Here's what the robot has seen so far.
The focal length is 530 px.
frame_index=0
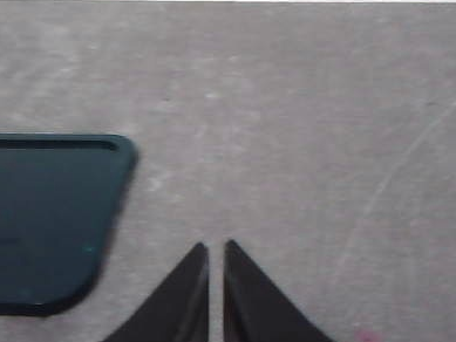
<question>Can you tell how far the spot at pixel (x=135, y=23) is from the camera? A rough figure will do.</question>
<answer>About 0.62 m</answer>
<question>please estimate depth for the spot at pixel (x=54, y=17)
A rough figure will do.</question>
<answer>About 0.64 m</answer>
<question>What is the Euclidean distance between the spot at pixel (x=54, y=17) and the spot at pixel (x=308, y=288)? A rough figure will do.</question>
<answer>About 0.51 m</answer>
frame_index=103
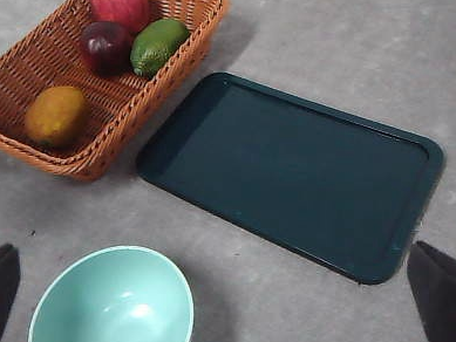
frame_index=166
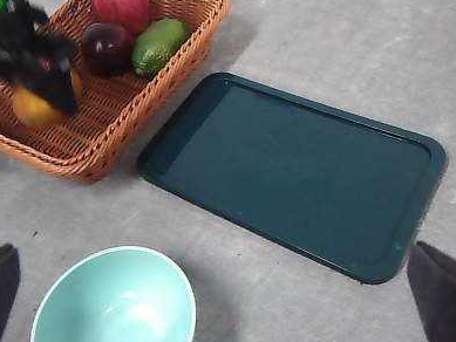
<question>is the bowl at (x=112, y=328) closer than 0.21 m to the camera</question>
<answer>Nope</answer>
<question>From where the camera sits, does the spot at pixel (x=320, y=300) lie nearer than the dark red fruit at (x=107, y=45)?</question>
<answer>Yep</answer>
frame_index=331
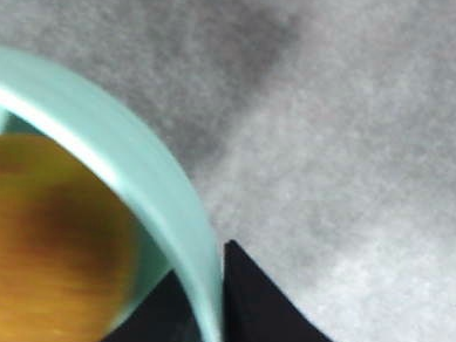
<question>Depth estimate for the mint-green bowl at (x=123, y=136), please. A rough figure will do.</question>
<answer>About 0.10 m</answer>
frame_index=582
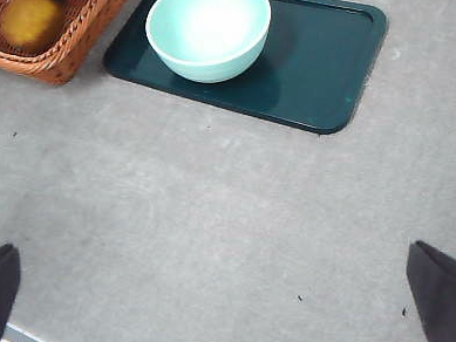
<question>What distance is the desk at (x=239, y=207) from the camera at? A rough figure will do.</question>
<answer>About 0.45 m</answer>
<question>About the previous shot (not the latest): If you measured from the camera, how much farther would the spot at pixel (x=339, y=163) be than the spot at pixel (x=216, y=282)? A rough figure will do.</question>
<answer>About 0.03 m</answer>
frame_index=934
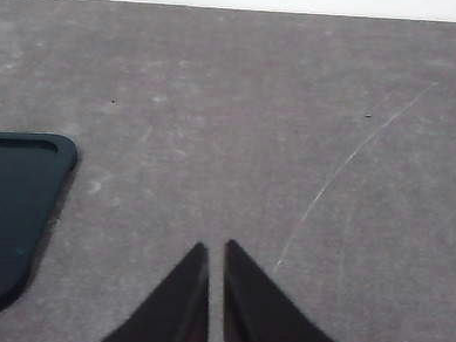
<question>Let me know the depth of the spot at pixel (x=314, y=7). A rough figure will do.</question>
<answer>About 0.70 m</answer>
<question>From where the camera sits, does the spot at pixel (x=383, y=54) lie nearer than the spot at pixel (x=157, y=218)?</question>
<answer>Nope</answer>
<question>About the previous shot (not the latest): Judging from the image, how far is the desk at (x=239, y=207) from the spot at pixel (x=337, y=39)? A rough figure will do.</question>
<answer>About 0.21 m</answer>
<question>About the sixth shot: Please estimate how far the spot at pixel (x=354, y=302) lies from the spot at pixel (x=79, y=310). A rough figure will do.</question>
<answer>About 0.14 m</answer>
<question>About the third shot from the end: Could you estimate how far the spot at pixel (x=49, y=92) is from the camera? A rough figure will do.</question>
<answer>About 0.09 m</answer>
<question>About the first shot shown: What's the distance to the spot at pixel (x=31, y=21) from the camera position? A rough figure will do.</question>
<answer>About 0.63 m</answer>
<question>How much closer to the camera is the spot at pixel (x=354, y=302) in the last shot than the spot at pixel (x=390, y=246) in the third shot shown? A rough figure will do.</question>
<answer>0.16 m</answer>
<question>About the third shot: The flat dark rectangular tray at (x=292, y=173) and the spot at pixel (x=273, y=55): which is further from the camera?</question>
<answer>The spot at pixel (x=273, y=55)</answer>
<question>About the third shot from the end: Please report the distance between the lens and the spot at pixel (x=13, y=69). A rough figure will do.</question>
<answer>About 0.09 m</answer>
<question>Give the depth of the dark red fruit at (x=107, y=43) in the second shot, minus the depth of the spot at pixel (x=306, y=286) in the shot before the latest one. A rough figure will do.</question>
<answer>0.15 m</answer>
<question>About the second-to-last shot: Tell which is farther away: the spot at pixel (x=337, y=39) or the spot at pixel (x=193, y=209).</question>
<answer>The spot at pixel (x=337, y=39)</answer>
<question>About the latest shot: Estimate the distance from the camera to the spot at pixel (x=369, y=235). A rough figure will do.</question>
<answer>About 0.34 m</answer>
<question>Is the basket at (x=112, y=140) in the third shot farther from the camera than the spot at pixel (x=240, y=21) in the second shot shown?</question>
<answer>Nope</answer>
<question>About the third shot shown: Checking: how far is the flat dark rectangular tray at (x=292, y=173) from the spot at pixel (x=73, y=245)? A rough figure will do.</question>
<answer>About 0.22 m</answer>
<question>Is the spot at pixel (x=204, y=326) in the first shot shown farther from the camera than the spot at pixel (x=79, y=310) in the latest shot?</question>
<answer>Nope</answer>
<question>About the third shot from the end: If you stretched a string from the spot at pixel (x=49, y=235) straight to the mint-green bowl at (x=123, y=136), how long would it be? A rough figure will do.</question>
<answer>About 0.02 m</answer>
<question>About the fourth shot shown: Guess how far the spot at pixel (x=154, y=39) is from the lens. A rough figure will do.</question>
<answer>About 0.13 m</answer>
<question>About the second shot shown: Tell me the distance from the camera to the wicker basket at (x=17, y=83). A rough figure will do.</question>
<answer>About 0.59 m</answer>
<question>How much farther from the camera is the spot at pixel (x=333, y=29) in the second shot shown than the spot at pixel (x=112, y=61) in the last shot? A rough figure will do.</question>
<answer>0.10 m</answer>
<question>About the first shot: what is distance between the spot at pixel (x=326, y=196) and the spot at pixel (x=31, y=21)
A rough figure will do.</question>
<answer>About 0.46 m</answer>
